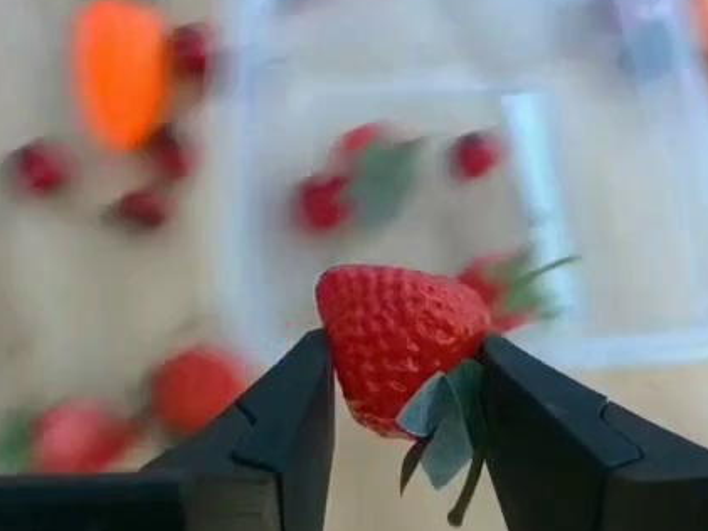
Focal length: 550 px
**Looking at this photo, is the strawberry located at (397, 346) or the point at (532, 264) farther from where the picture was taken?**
The point at (532, 264), I'd say.

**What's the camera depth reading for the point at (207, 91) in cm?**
26.5 cm from the camera.

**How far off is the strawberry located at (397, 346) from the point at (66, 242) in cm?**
Somewhere around 20.2 cm.

